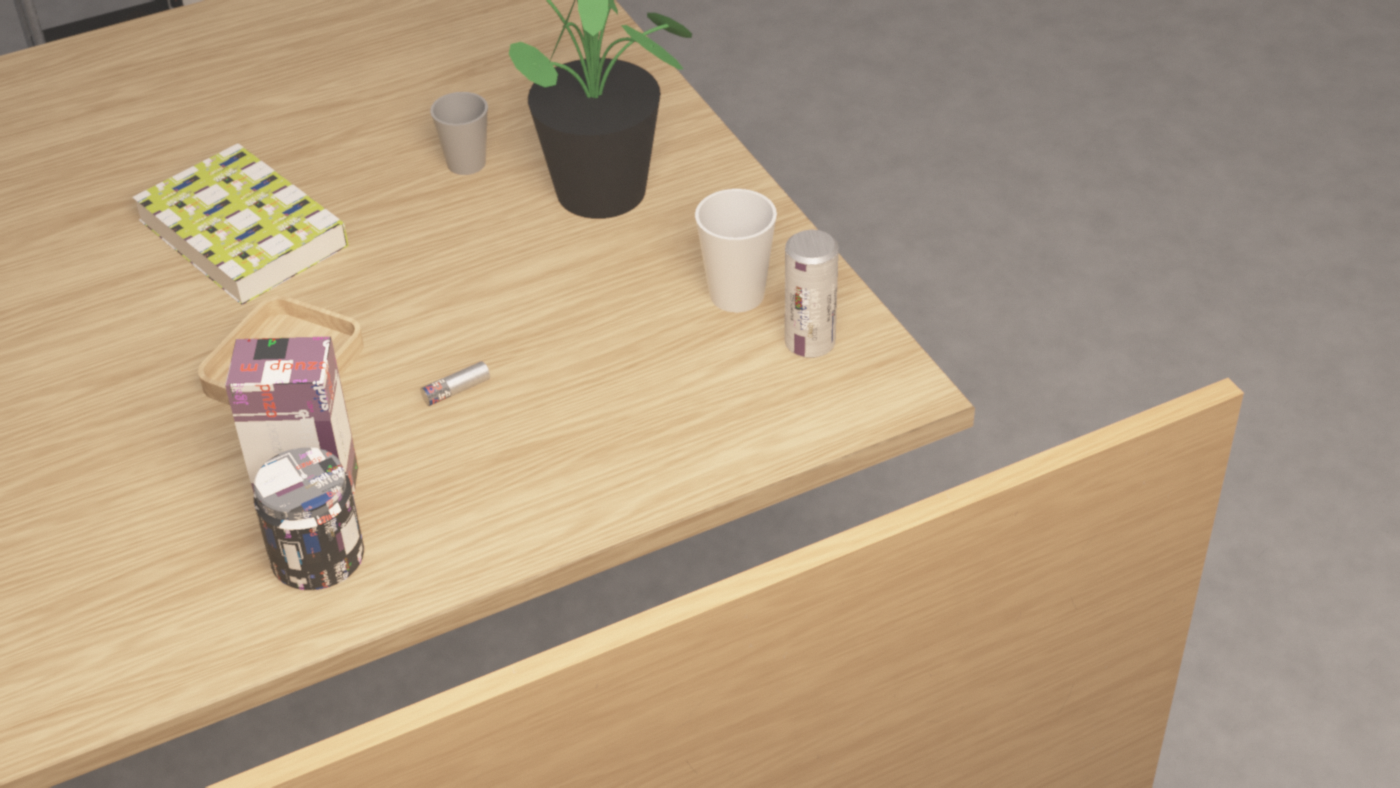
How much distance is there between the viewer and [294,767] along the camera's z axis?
1310mm

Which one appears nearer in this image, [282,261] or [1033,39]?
[282,261]

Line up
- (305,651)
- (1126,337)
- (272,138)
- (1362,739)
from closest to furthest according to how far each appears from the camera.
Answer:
(305,651), (272,138), (1362,739), (1126,337)

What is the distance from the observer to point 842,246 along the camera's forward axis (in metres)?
3.241

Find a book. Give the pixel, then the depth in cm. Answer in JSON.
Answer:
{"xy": [241, 223], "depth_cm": 215.7}

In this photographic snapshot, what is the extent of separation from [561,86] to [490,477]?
490 mm

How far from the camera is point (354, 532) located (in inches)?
70.90

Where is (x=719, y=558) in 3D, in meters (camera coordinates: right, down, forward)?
(0.027, 0.231, 2.753)

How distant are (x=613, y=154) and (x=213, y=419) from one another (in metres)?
0.510

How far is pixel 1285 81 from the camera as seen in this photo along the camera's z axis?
3.548 metres

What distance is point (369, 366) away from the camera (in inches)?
80.07

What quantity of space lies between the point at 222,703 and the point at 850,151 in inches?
77.12

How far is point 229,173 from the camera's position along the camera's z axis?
7.295ft

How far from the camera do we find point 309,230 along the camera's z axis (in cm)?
214.5

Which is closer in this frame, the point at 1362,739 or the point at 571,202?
the point at 571,202

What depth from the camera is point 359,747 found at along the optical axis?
132.1 centimetres

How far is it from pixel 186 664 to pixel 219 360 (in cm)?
39.0

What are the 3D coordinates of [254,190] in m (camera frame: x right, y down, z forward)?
(-0.500, -0.228, 2.200)
